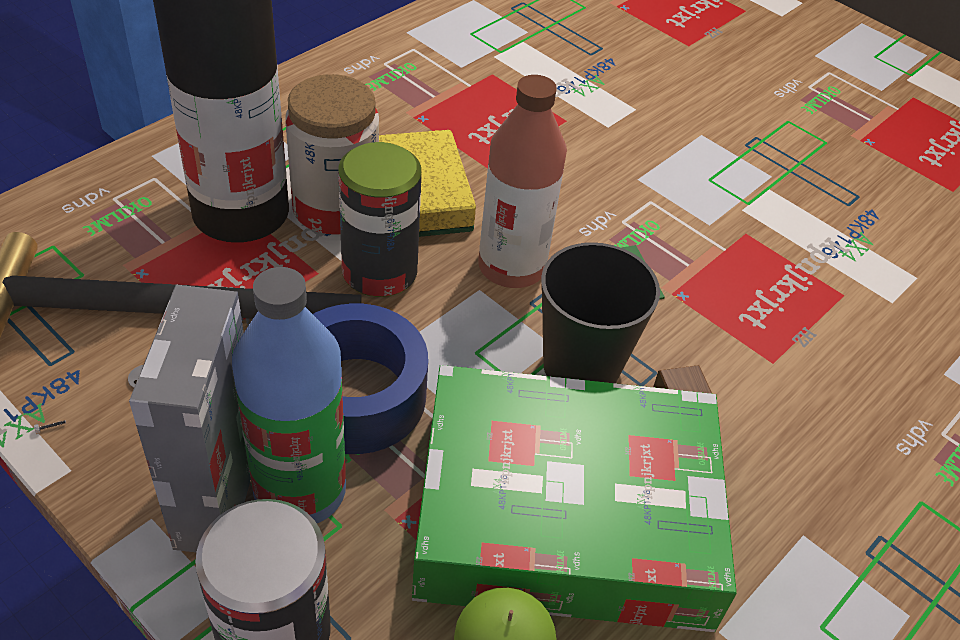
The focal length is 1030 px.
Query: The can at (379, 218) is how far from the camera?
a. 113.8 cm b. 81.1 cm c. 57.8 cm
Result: b. 81.1 cm
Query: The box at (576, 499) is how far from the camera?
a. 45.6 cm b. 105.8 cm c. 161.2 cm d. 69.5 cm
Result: d. 69.5 cm
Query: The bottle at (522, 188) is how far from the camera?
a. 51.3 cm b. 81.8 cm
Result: b. 81.8 cm
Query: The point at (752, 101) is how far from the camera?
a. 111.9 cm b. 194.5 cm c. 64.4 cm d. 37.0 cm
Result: a. 111.9 cm
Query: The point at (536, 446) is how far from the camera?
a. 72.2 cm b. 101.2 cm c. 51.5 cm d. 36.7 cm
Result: a. 72.2 cm
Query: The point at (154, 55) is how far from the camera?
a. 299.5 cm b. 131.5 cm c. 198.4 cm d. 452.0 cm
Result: c. 198.4 cm
